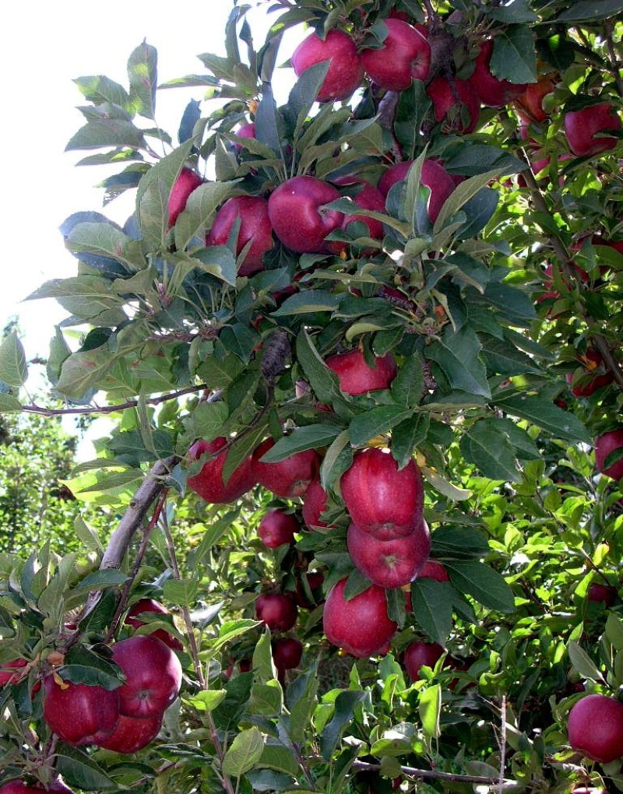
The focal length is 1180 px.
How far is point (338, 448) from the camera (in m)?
1.099
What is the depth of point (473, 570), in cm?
120.8
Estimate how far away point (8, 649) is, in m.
1.100
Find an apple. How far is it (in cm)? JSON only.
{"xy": [383, 493], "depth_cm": 110.8}
